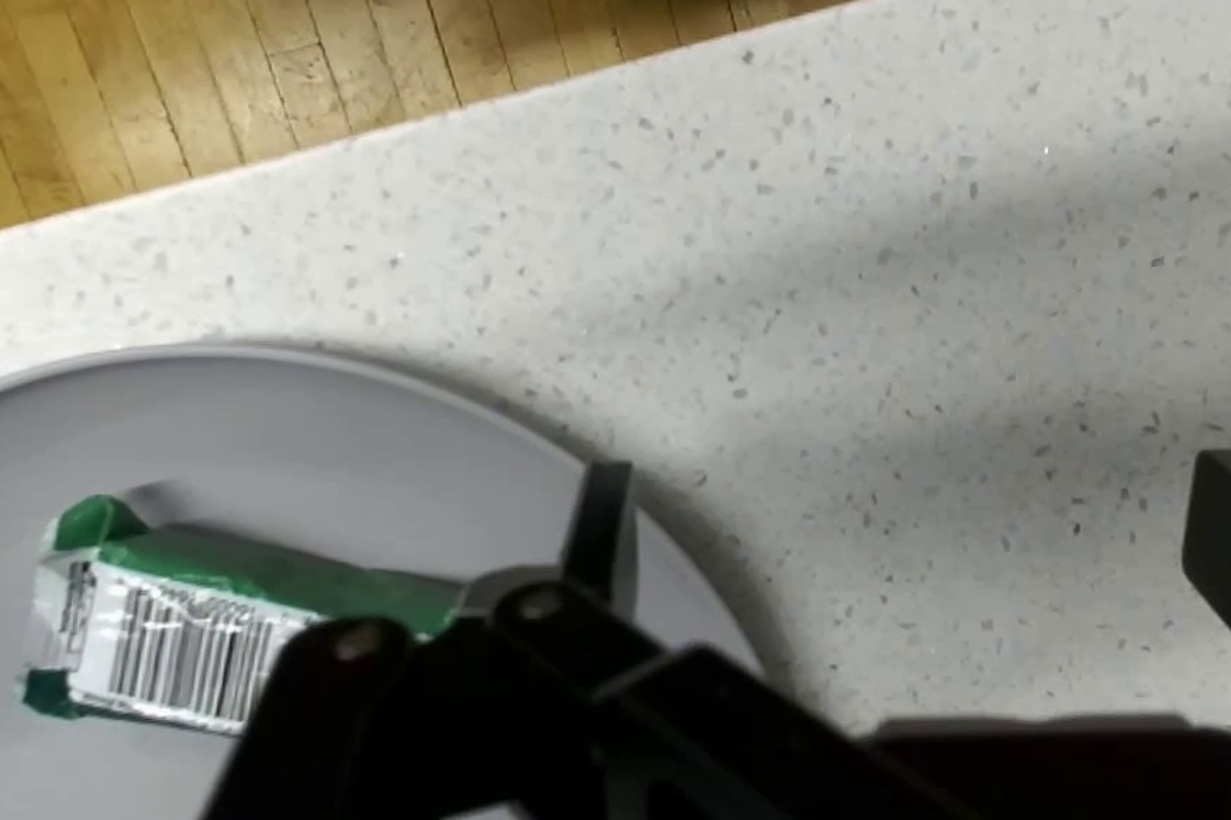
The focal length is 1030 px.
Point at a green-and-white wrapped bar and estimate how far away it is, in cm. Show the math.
Pixel: (196, 648)
Edge pixels: (213, 734), (261, 541)
Size in the image = sqrt((261 - 213)^2 + (734 - 541)^2) = 199 px
True size ≈ 4.3 cm
Distance from the camera = focal length * true size / size in the image = 1030 * 4.3 / 199 = 22.3 cm
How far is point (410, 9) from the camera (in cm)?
106.3
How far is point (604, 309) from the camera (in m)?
0.238
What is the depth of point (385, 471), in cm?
23.9
